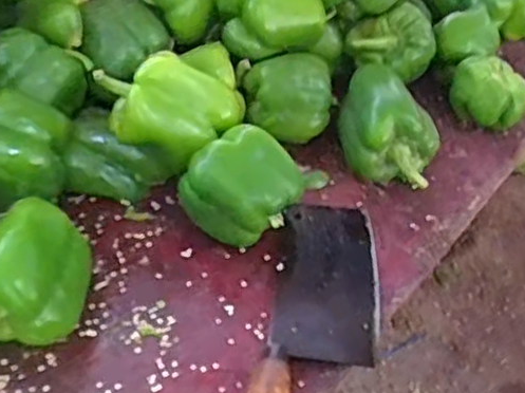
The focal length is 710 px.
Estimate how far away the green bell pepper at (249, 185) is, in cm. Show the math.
Edges: (195, 224), (285, 149)
Actual size ≈ 10.2 cm
Size in pixels = √((285 - 195)² + (224 - 149)²) = 117 px
Depth = focal length × actual size / size in pixels = 710 × 10.2 / 117 = 61.9 cm
